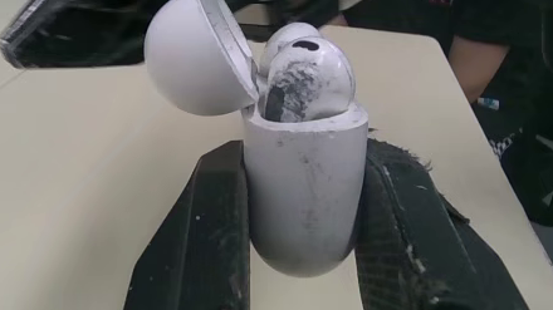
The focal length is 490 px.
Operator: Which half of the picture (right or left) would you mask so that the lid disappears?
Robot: Left
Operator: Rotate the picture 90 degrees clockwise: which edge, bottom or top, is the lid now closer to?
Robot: Top
